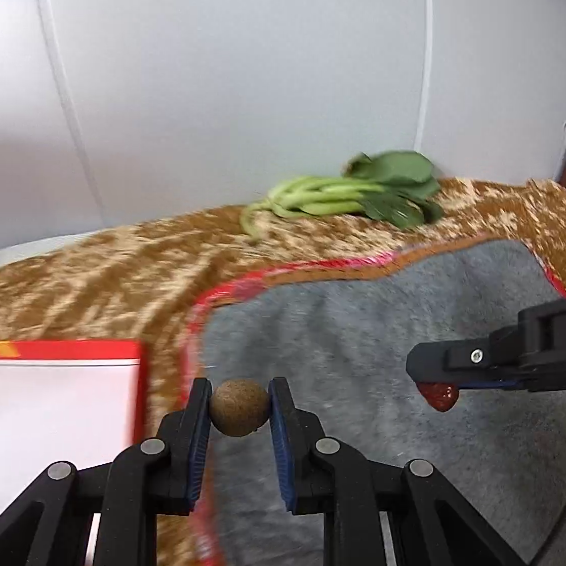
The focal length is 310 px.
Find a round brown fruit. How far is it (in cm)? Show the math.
Location: (239, 407)
Edges: (239, 378), (239, 437)
Apparent span = 437 - 378 = 59 px
Actual span: about 2.1 cm
Depth = focal length * actual span / apparent span = 310 * 2.1 / 59 = 11.0 cm
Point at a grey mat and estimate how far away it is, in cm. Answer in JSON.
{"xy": [381, 318], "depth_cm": 22.7}
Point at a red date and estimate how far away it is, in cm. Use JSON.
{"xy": [438, 397], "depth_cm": 11.7}
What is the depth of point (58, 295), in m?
0.270
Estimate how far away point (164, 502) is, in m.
0.066
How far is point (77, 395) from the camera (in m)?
0.209
